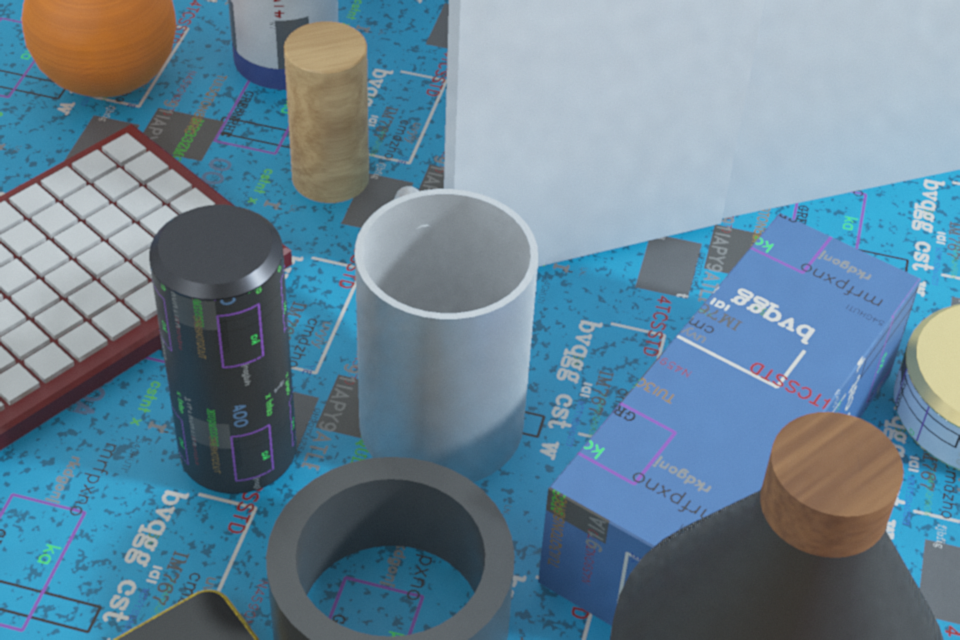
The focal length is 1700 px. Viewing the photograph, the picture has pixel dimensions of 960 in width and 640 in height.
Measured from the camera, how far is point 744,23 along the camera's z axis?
78.6 cm

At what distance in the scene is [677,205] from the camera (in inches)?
33.92

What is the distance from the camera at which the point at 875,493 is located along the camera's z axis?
15.01 inches

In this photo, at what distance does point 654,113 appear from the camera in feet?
2.650

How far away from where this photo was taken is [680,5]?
76.4cm

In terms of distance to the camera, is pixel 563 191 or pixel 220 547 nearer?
pixel 220 547

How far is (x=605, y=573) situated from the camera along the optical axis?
27.41 inches

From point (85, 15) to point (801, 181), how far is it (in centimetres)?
38.2

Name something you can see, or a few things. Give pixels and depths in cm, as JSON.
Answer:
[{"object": "mug", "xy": [444, 360], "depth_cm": 70.2}, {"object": "box", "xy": [724, 403], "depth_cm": 71.5}]

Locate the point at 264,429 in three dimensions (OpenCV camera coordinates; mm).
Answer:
(-92, 47, 729)

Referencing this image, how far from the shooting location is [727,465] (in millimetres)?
693

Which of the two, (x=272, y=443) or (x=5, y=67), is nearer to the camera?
(x=272, y=443)

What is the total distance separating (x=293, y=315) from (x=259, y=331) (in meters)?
0.149

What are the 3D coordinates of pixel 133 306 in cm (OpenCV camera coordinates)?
(-16.5, -0.6, 81.1)

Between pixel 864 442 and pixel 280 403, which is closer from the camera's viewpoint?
pixel 864 442

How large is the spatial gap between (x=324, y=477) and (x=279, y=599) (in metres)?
0.062

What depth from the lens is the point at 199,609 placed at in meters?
0.708

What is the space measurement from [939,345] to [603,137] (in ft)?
0.603
